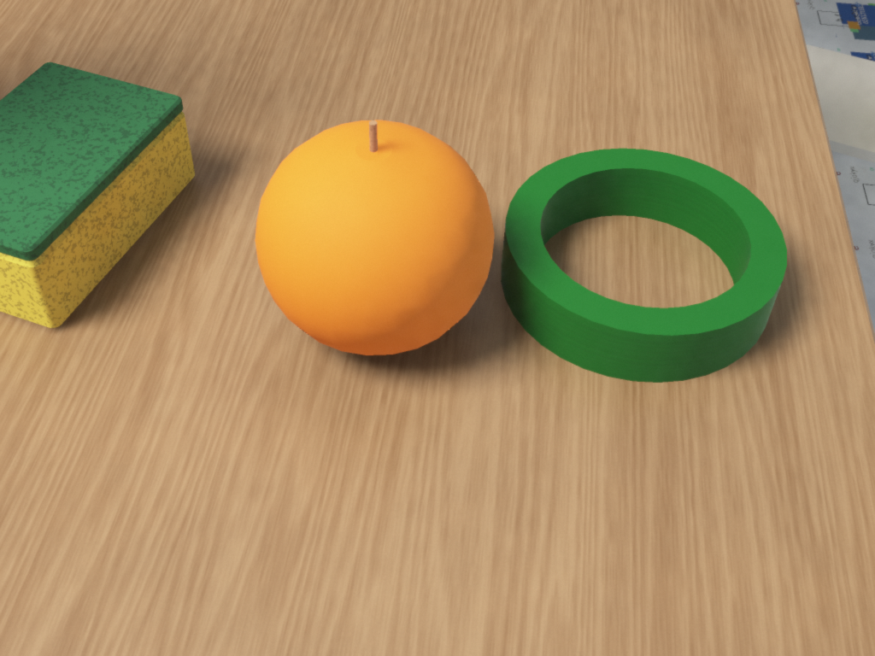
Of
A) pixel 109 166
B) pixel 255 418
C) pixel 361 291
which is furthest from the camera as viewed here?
pixel 109 166

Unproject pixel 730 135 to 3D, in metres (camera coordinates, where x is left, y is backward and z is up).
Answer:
(-0.130, -0.461, 0.085)

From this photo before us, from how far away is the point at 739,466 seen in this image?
1.105 feet

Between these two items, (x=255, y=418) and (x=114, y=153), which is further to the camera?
(x=114, y=153)

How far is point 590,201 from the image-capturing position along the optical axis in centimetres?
41.2

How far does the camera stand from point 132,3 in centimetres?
52.4

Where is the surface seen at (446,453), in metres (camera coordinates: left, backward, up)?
(-0.003, -0.337, -0.041)

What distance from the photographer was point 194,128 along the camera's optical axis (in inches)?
17.86

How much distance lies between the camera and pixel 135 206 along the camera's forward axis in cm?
39.2

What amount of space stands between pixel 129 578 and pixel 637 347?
0.176 metres

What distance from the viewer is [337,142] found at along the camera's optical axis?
1.085ft

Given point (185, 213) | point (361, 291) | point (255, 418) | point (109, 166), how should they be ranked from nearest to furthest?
point (361, 291) < point (255, 418) < point (109, 166) < point (185, 213)

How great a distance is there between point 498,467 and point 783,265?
0.127 meters

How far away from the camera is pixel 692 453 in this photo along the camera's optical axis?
1.115 ft

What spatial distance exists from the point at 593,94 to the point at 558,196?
10.5 cm

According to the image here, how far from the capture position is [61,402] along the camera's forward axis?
1.139 ft

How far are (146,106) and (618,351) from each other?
0.200 metres

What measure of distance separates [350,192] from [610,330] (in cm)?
9.8

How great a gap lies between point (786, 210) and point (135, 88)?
265mm

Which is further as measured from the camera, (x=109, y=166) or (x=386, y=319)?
(x=109, y=166)

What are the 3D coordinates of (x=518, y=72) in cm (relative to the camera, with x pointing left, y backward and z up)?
(-3.8, -49.1, 12.1)

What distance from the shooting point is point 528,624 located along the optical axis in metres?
0.297

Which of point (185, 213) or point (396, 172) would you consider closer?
point (396, 172)
